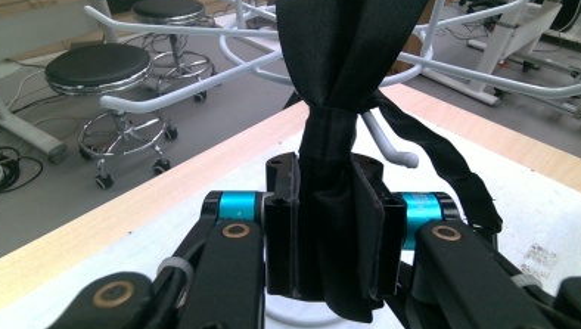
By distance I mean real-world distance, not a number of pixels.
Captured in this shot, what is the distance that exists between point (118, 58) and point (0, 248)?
718 millimetres

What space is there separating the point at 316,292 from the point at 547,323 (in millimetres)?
57

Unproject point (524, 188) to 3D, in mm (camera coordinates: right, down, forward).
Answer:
(276, 28, 375)

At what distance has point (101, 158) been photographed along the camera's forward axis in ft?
4.06

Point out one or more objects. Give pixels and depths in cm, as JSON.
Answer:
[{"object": "strap", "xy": [332, 211], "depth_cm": 9.1}]

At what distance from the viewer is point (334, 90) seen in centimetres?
9.2

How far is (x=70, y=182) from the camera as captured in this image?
4.037 feet

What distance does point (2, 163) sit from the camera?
1.28 m

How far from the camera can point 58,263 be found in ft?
0.97

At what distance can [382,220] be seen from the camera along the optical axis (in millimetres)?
76

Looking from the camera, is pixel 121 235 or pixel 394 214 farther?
pixel 121 235

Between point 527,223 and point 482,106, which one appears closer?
point 527,223

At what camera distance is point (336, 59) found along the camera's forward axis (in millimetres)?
89

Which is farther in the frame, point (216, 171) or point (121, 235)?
point (216, 171)

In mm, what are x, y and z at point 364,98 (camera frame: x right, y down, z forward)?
(22, -19, 94)

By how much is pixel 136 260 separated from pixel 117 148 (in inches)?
48.49

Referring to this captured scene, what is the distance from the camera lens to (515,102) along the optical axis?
195.0 centimetres
